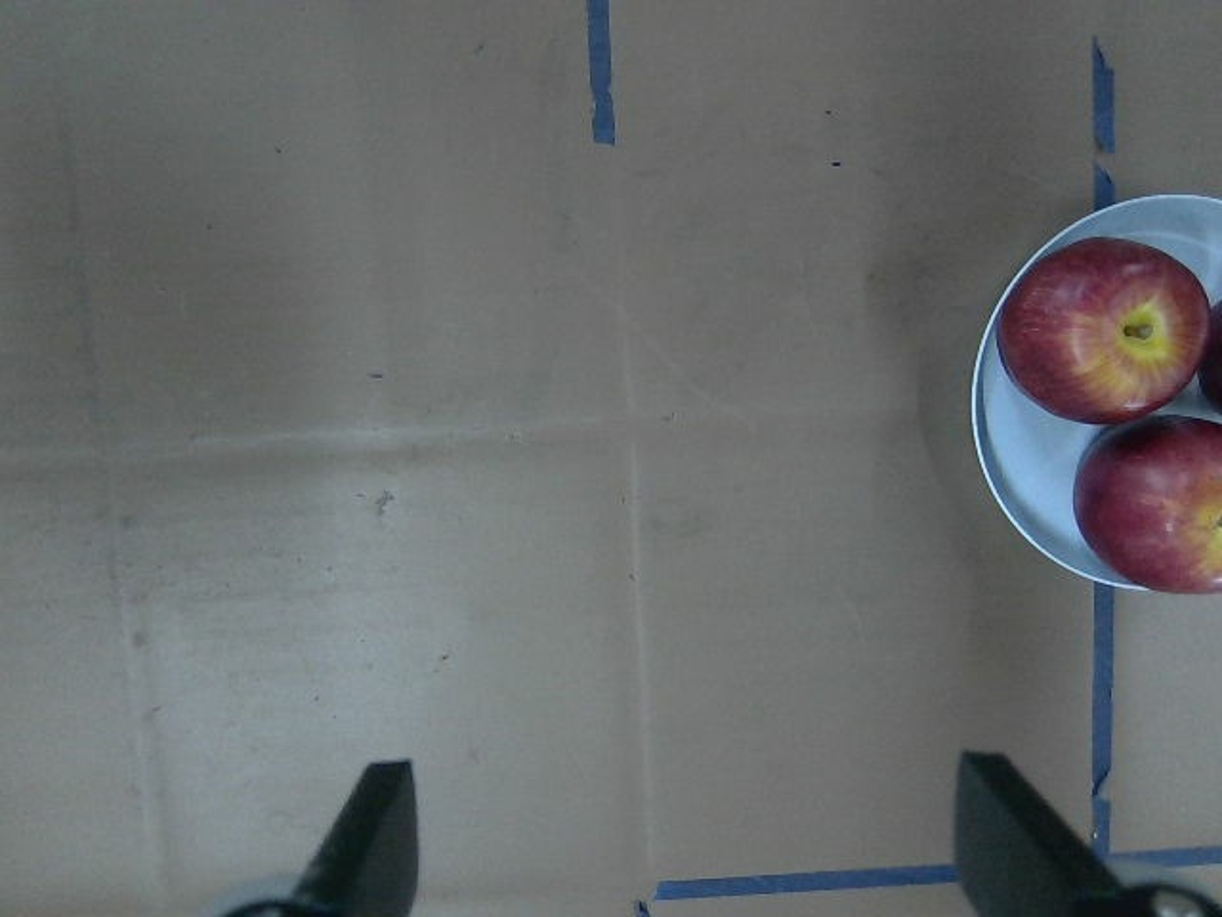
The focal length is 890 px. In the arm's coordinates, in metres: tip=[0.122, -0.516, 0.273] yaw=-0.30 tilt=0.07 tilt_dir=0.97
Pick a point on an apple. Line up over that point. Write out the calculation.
Apple: at (1104, 323)
Going straight down, the gripper lands at: (633, 559)
Offset right in the picture ≈ 0.189 m
Offset up in the picture ≈ 0.102 m
Picture right, in the arm's axes = (cos(yaw), sin(yaw)) = (cos(-0.30), sin(-0.30)) = (0.955, -0.296)
Picture up, in the arm's axes = (-sin(yaw), cos(yaw)) = (0.296, 0.955)
Move = offset right × picture right + offset up × picture up = 0.189 × (0.955, -0.296) + 0.102 × (0.296, 0.955) = (0.211, 0.041) m
Target = tip + move = (0.122, -0.516) + (0.211, 0.041) = (0.333, -0.475) m
Length of the move = √(0.211² + 0.041²) = 0.215 m
Lined up before the move (within 0.02 m)? 0.215 ≥ 0.02, so no
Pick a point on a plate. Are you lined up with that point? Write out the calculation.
Plate: at (1028, 449)
Going straight down, the gripper lands at: (633, 559)
Offset right in the picture ≈ 0.190 m
Offset up in the picture ≈ 0.050 m
Picture right, in the arm's axes = (cos(yaw), sin(yaw)) = (cos(-0.30), sin(-0.30)) = (0.955, -0.296)
Picture up, in the arm's axes = (-sin(yaw), cos(yaw)) = (0.296, 0.955)
Move = offset right × picture right + offset up × picture up = 0.190 × (0.955, -0.296) + 0.050 × (0.296, 0.955) = (0.196, -0.008) m
Target = tip + move = (0.122, -0.516) + (0.196, -0.008) = (0.318, -0.524) m
Length of the move = √(0.196² + (-0.008)²) = 0.196 m
Lined up (within 0.02 m)? 0.196 ≥ 0.02, so no
